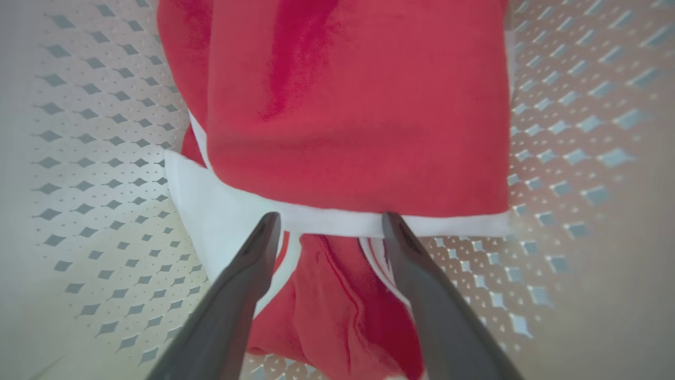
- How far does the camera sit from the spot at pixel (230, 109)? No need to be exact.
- 5 inches, roughly.
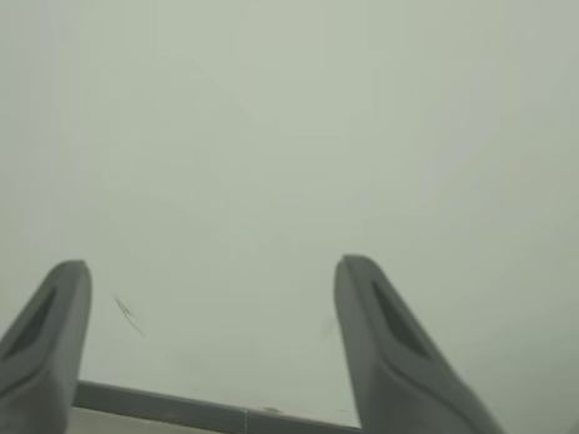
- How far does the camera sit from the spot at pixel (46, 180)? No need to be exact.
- 28 inches, roughly.
